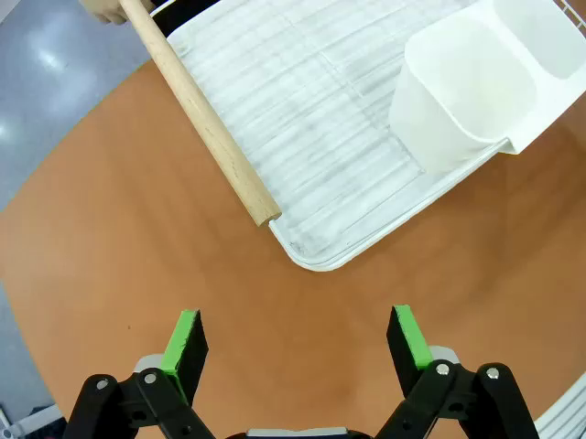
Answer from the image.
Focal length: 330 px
Checking: how far is point <428, 29> from point <463, 196> (metres)? Answer in a sentence.
=> My estimate is 0.177 m.
Estimate the real-world distance between point <530, 94> and point <559, 204>. Use metres. Answer in a sentence.
=> That's roughly 0.202 m.
Compare the depth of point <207, 314> and point <530, 94>; which is closer to the camera? Answer in a sentence.
=> Point <530, 94> is closer.
Report the depth value at point <559, 204>. Use metres. Answer in a sentence.
=> The depth is 0.270 m.
Which is nearer in depth, point <463, 196> or point <428, 29>? Tell me briefly.
=> point <428, 29>
Find which of point <535, 16> and point <350, 183> lies farther from the camera. Tell me briefly.
=> Point <350, 183>, I'd say.
